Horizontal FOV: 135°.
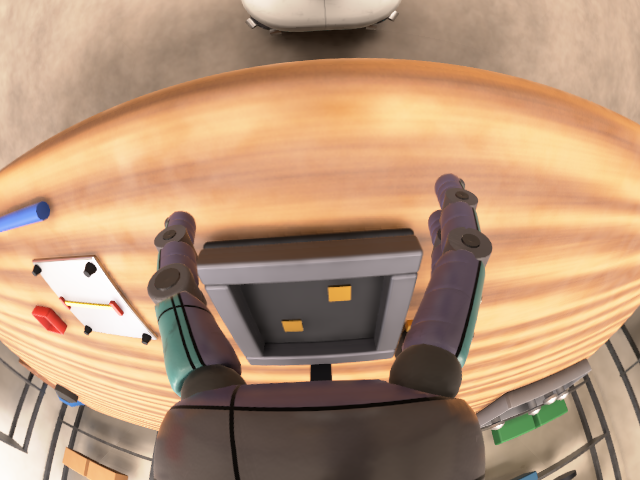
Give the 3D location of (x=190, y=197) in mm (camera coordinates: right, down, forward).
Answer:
(-79, -26, 151)

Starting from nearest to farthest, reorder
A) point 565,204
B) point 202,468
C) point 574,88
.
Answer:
point 202,468 → point 565,204 → point 574,88

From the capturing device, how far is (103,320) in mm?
237

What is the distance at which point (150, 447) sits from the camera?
1.902m

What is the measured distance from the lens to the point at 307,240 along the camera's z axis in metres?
0.166

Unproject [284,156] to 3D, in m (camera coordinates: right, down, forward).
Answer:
(-0.019, -0.044, 0.138)

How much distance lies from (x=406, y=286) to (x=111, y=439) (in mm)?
3778

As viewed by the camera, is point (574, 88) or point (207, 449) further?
point (574, 88)

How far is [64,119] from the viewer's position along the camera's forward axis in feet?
2.542

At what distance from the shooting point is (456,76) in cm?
11.4

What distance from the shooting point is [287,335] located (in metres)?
0.235

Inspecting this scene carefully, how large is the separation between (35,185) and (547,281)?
19.59 inches

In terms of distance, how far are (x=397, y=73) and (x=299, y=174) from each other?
76 millimetres

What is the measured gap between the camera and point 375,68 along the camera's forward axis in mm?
115

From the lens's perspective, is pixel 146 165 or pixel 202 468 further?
pixel 146 165

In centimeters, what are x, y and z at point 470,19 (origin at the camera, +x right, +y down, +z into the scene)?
(54.2, -79.5, 63.9)

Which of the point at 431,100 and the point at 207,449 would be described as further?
the point at 431,100

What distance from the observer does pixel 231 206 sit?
157 mm

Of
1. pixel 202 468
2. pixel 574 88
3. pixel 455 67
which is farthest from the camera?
pixel 574 88

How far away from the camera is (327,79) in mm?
115

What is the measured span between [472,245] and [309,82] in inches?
4.17

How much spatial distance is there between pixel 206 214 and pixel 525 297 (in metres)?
0.316

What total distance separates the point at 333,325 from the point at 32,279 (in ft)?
1.264
